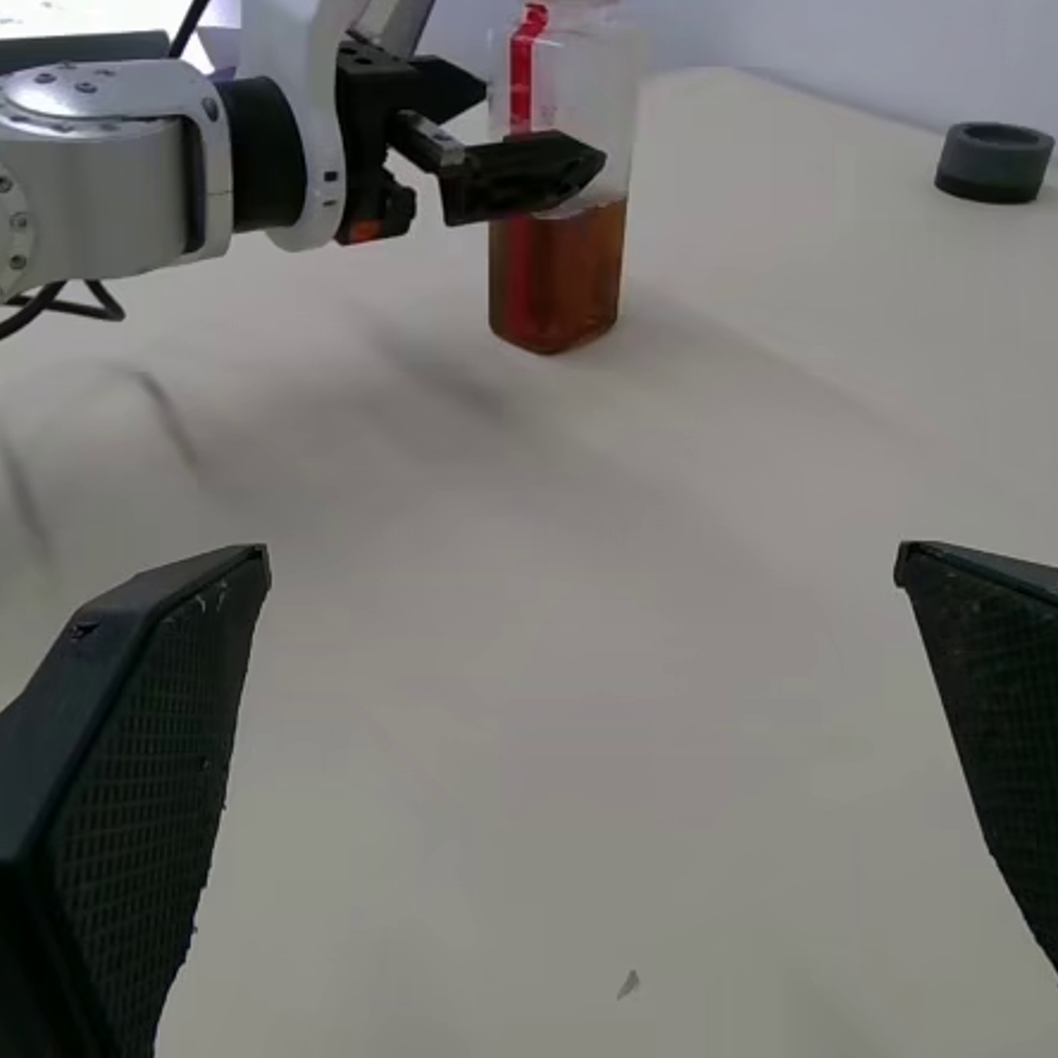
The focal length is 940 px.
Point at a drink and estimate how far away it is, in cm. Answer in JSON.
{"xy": [558, 270], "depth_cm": 39.3}
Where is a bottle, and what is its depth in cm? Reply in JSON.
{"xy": [568, 63], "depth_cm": 34.5}
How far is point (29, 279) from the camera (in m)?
0.273
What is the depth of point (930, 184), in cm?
58.6
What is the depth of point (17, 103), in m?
0.264
